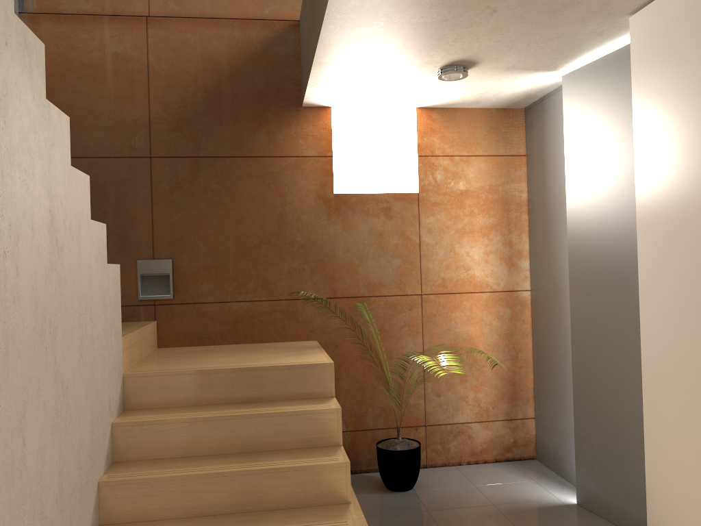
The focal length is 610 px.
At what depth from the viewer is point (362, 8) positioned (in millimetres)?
2613

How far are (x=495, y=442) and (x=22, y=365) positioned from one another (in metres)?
3.38

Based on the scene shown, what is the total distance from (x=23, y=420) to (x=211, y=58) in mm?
2945

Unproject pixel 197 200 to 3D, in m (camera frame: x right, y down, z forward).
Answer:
(-1.02, -0.42, 4.04)

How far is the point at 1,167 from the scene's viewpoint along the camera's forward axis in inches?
64.9

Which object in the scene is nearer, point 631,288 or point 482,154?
point 631,288

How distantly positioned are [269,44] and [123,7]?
1004mm

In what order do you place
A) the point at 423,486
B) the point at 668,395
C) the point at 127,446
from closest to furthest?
the point at 668,395 < the point at 127,446 < the point at 423,486

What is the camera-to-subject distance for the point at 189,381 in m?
3.04

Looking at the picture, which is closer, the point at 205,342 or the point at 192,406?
the point at 192,406

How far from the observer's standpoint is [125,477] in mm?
2546

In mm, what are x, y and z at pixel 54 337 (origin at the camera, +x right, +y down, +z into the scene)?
(-990, 248, 2029)

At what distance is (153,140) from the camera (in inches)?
158

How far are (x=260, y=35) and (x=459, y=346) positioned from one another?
255 cm

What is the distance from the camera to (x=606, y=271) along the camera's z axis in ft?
10.7

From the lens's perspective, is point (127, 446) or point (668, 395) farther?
point (127, 446)

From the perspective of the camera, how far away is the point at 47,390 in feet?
6.40

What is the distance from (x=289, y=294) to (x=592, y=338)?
192 cm

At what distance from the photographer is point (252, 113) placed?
13.4 feet

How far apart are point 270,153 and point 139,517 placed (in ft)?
7.96

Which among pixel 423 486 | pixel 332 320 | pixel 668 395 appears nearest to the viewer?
pixel 668 395

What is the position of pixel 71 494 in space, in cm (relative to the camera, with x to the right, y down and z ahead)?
(-99, 82, 216)

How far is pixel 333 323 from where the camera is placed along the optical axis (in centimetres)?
416
